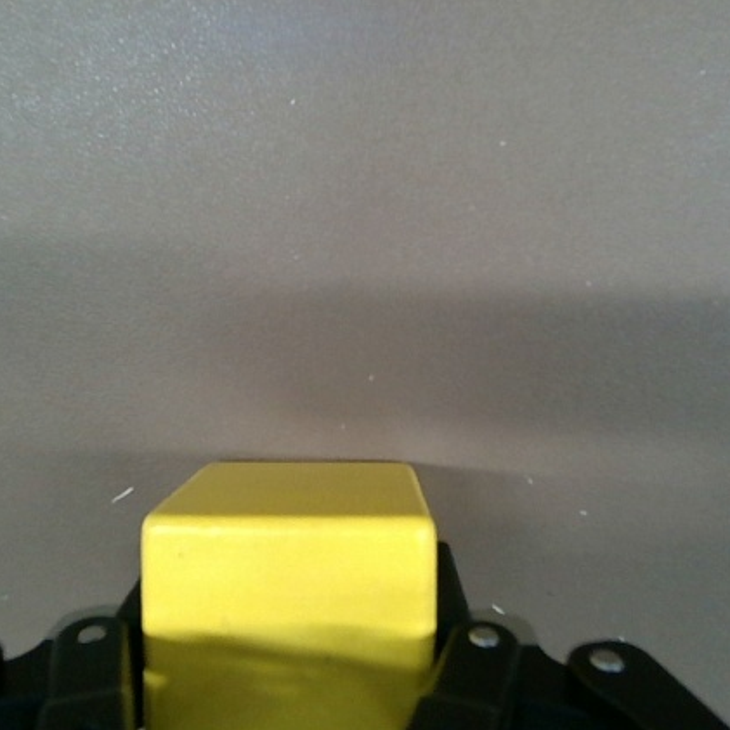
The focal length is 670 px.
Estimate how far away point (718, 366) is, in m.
0.16
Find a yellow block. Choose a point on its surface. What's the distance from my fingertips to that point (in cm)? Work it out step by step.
Where the fingertips would meet: pixel (310, 578), depth ≈ 16.4 cm
Yellow block: pixel (290, 573), depth ≈ 11.3 cm
Forward = object depth − fingertip depth = 11.3 − 16.4 = -5.1 cm
Right of the fingertips ≈ 0.0 cm
Down from the fingertips ≈ -1.9 cm
Distance = √(forward² + right² + down²) = √((-5.1)² + 0.0² + (-1.9)²) = 5.4 cm
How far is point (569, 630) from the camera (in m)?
0.17
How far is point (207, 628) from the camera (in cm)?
11.3
